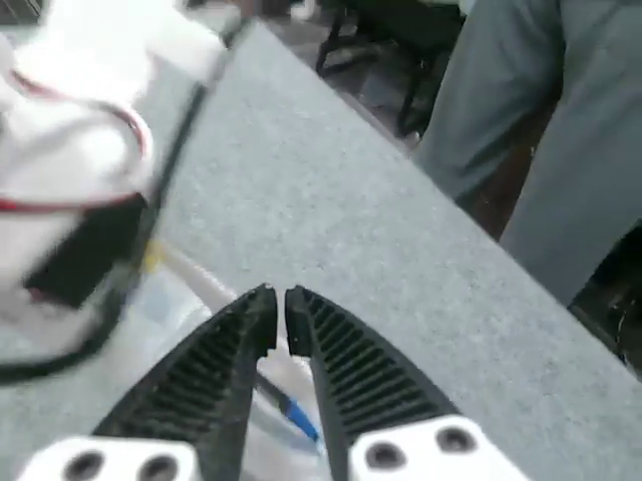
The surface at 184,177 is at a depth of 0.44 m.
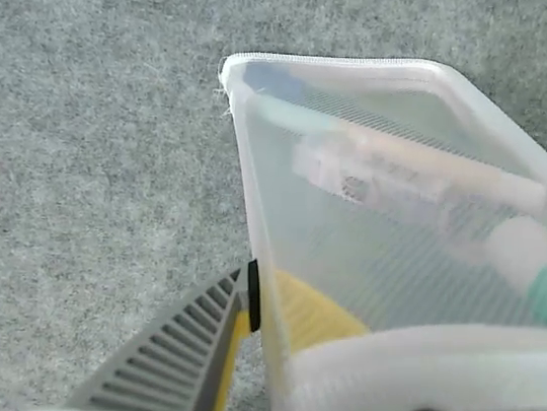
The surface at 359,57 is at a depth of 0.25 m.
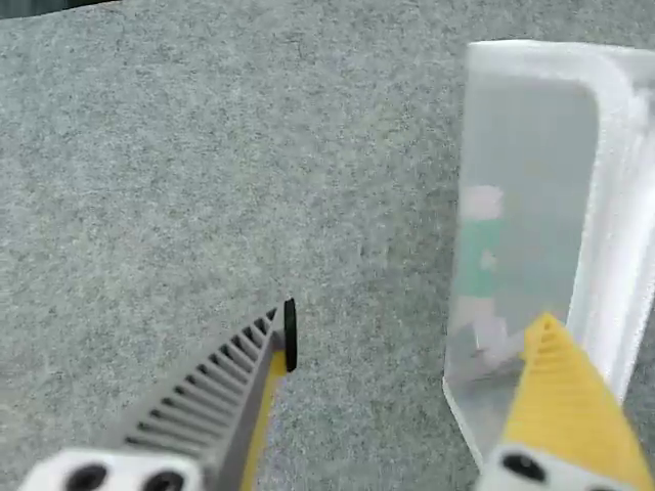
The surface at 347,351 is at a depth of 0.32 m.
